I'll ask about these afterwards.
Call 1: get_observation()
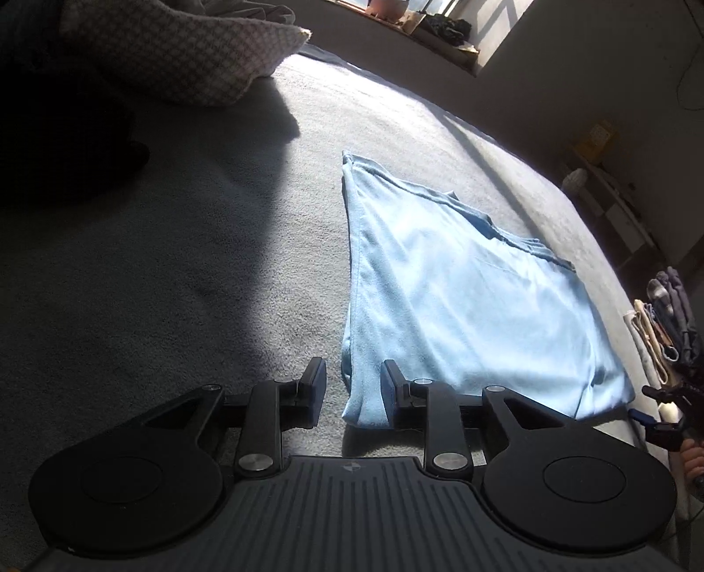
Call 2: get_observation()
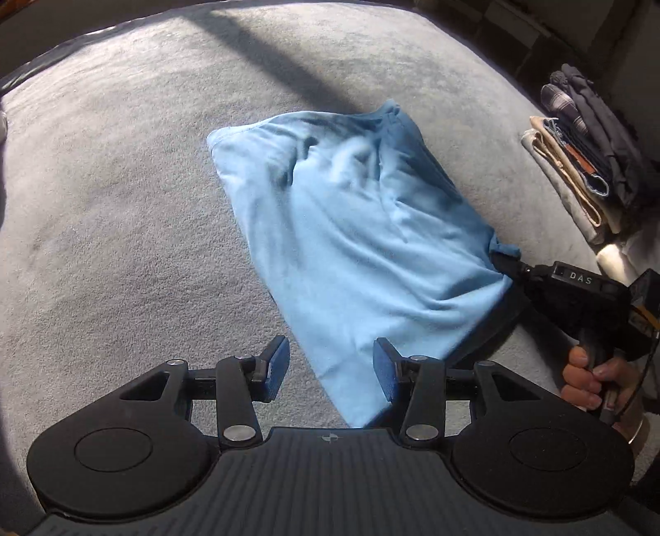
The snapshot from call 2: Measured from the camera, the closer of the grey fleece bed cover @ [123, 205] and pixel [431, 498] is pixel [431, 498].
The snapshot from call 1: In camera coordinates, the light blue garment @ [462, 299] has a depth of 28.7 centimeters.
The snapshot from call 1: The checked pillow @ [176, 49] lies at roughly 23.6 centimeters from the camera.
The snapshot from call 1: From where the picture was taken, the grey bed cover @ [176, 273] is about 18.6 centimeters away.
